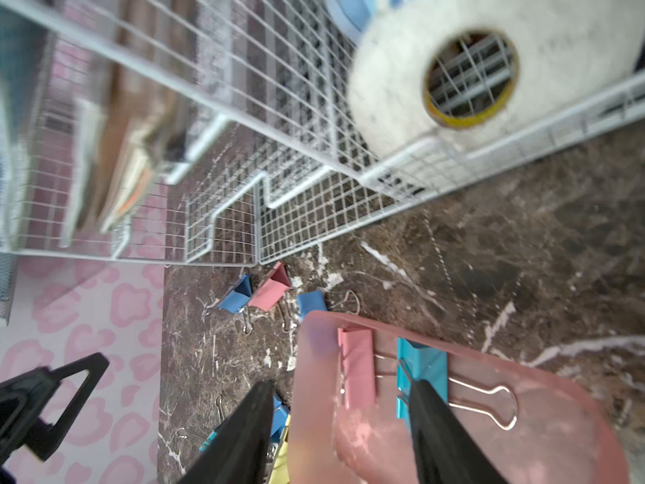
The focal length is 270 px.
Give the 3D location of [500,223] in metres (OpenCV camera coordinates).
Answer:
(0.109, -0.011, 0.160)

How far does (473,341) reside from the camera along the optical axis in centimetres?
16.3

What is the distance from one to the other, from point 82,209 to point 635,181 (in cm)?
32.6

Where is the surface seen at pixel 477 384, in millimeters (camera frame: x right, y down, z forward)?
(94, 80, 159)

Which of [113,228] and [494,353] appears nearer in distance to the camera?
[494,353]

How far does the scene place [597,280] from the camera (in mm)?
126

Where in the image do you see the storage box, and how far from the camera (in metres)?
(538, 419), 0.137 metres

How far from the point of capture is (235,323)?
0.384 meters

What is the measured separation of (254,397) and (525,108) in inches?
6.27

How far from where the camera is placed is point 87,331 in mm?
571

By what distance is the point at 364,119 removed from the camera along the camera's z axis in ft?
0.509

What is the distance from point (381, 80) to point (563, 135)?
0.095 metres

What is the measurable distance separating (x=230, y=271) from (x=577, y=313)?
1.270 ft

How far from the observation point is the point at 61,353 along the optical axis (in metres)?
0.538

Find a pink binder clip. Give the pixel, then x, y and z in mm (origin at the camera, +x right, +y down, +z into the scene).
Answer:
(357, 369), at (27, 89, 202)

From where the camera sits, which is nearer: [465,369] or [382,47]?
[382,47]

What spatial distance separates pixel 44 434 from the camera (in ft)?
0.781

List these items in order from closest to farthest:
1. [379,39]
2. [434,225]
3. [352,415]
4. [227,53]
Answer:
[227,53] → [379,39] → [434,225] → [352,415]

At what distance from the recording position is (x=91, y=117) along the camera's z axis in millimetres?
111
